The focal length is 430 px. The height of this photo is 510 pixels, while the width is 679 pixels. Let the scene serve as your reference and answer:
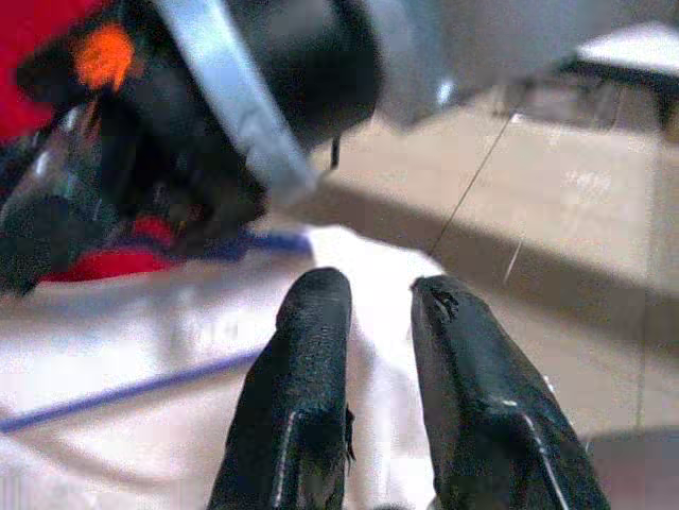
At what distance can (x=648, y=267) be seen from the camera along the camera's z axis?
93.6 centimetres

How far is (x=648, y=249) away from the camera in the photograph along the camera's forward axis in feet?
3.09

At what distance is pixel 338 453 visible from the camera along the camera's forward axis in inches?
2.57

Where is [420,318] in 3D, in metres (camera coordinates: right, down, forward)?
(0.016, 0.013, 0.088)

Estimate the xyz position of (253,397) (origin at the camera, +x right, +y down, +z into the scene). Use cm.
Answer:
(-1.3, 2.1, 6.3)

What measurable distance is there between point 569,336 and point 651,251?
27.2cm

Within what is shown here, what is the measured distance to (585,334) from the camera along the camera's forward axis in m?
0.91

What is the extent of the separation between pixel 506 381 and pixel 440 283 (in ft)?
0.09

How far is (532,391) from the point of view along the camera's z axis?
62 mm

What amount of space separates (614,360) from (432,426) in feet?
3.27

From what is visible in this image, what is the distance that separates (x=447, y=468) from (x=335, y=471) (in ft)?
0.06

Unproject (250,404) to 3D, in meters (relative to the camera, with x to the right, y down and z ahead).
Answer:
(-0.013, 0.022, 0.062)

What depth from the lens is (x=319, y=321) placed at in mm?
75

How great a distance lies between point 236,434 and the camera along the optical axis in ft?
0.20

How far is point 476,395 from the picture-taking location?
6.0 cm

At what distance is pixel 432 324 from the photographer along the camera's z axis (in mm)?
78
